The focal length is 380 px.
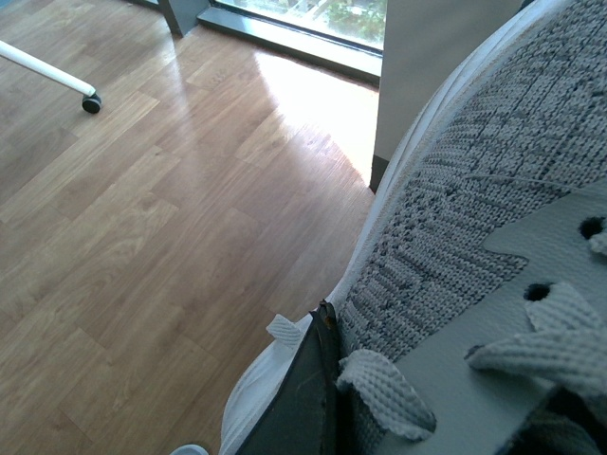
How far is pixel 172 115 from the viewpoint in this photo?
1.08 meters

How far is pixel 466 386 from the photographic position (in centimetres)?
6.4

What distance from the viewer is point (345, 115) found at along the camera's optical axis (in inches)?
39.86

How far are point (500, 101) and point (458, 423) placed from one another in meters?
0.08

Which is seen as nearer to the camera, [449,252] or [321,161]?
[449,252]

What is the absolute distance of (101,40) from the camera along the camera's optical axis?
1309mm

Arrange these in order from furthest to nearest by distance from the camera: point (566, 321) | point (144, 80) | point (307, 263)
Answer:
point (144, 80)
point (307, 263)
point (566, 321)

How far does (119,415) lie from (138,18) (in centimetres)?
133.4

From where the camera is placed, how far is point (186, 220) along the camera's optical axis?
0.89 m

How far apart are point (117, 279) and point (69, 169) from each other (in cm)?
39.6

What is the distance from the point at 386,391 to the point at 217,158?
3.168 feet

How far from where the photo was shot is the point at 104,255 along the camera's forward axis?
0.86 meters

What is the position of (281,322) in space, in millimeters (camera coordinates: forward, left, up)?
(123, 7, -29)

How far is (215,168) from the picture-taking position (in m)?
0.96

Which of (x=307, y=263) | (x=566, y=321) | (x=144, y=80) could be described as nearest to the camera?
(x=566, y=321)

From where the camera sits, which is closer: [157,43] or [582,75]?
[582,75]

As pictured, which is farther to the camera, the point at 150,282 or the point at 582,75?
the point at 150,282

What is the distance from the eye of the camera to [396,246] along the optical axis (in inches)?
3.50

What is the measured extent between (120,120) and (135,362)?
0.71 metres

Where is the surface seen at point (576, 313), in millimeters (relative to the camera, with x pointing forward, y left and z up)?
(60, -44, -13)

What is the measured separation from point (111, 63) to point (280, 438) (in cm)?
145.2

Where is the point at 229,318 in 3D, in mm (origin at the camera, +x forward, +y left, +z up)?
(752, 145, -171)

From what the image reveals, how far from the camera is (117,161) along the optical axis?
1.01 metres
